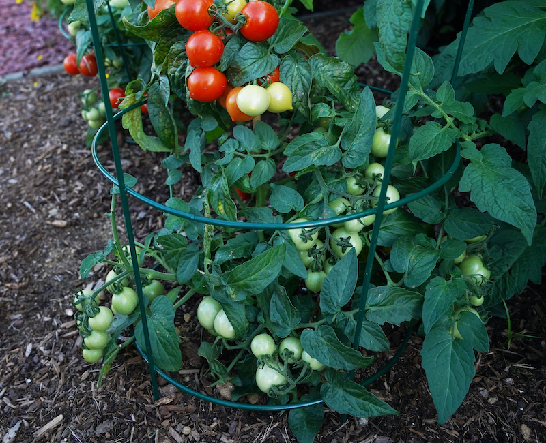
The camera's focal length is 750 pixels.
Query: gripper aperture needed for the red ripe tomato seen at (207, 84)?
Result: ~3.6 cm
Query: Tell me how wide the green tomato seen at (207, 311) is.
Result: ~2.2 cm
Query: Taking depth into account, what's the distance between the red ripe tomato seen at (207, 84) and the cluster of red tomatoes seen at (83, 65)?
Result: ~49.9 cm
Query: Estimate the actual length of the green tomato seen at (207, 311).
Result: ~3.4 cm
Query: Give me a length estimate for the tomato leaf seen at (499, 188).
Result: ~10.1 cm
Query: Compare the depth of the green tomato seen at (207, 311) and the cluster of red tomatoes seen at (83, 65); which is closer to the camera?
Result: the green tomato
Query: Estimate, in the real 3D scene, the distance from the tomato leaf seen at (499, 188) to the green tomato seen at (207, 311).
Result: ~31.1 cm
